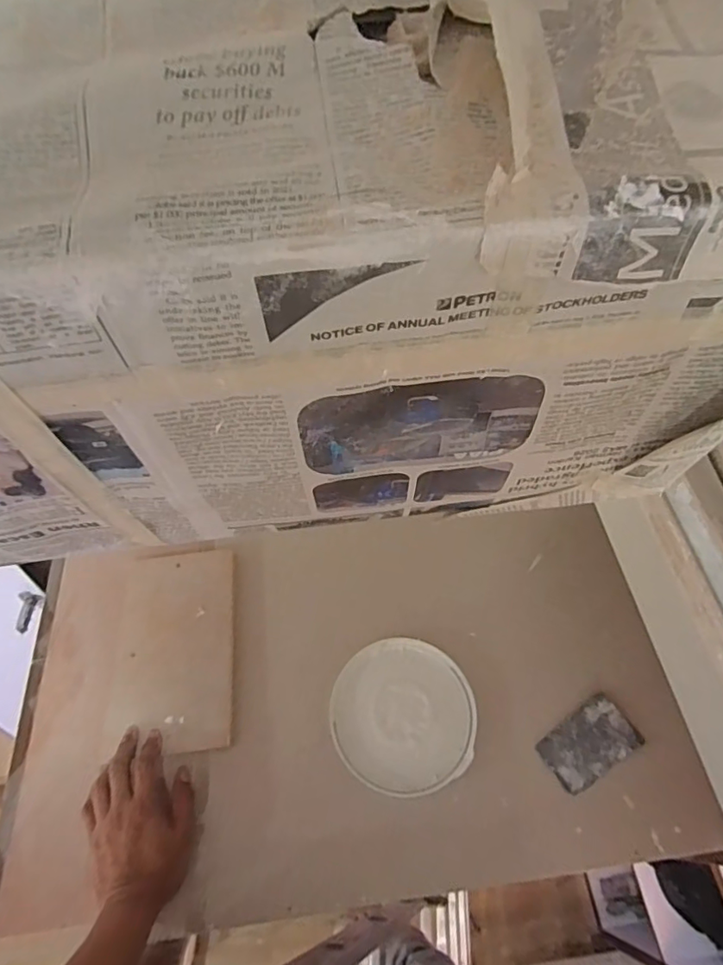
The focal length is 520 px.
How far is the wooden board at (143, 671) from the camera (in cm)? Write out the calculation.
Edges: (98, 553), (98, 766)
Actual size ≈ 28.3 cm
Size in the image = 766 − 553 = 213 px
Depth = focal length × actual size ÷ size in the image = 520 × 28.3 ÷ 213 = 69.1 cm
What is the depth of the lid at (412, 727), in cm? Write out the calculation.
Edges: (402, 637), (402, 798)
Actual size ≈ 19.9 cm
Size in the image = 798 − 637 = 161 px
Depth = focal length × actual size ÷ size in the image = 520 × 19.9 ÷ 161 = 64.3 cm
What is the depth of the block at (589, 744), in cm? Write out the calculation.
Edges: (551, 772), (625, 715)
Actual size ≈ 11.1 cm
Size in the image = √((625 − 551)² + (772 − 715)²) = 93 px
Depth = focal length × actual size ÷ size in the image = 520 × 11.1 ÷ 93 = 62.1 cm
